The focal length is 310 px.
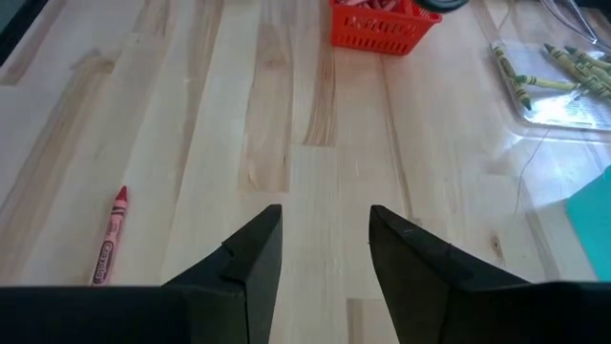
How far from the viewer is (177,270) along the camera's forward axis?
0.216m

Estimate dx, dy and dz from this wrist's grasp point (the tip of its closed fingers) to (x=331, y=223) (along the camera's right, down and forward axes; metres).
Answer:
(0.013, 0.023, 0.137)

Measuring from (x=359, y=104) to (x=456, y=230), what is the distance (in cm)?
14.6

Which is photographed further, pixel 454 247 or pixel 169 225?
pixel 169 225

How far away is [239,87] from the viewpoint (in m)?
0.305

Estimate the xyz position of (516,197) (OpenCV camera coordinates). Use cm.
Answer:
(19.3, 2.4, 27.7)

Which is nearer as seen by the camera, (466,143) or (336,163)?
(336,163)

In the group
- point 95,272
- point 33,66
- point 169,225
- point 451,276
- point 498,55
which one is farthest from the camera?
point 498,55

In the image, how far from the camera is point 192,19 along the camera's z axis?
1.139ft

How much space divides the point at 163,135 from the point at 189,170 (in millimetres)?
44

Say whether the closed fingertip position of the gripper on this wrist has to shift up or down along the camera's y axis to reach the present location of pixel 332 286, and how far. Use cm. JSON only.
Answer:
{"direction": "down", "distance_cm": 6.4}

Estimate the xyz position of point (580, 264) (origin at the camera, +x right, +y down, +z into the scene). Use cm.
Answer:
(22.8, 7.7, 25.2)

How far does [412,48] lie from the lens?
33.8 centimetres

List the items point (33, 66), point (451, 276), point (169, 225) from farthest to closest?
point (33, 66) > point (169, 225) > point (451, 276)

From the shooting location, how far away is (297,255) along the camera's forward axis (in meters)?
0.231

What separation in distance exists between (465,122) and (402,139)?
0.076 m

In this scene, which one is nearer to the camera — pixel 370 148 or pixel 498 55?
pixel 370 148

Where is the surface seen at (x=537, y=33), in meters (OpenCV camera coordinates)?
(0.311, -0.180, 0.405)

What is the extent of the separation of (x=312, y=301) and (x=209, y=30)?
29.7 cm

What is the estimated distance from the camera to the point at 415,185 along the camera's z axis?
271 mm

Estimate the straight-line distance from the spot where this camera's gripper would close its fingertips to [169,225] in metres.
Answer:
0.165

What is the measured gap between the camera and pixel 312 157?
0.901 feet

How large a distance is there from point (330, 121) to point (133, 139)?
0.575 feet

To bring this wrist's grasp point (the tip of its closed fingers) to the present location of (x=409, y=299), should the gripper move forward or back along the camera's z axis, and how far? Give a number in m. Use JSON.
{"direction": "back", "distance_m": 0.031}

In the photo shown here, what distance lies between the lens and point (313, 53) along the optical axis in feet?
1.117

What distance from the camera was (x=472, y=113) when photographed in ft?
1.057

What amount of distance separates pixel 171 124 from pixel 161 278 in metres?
0.132
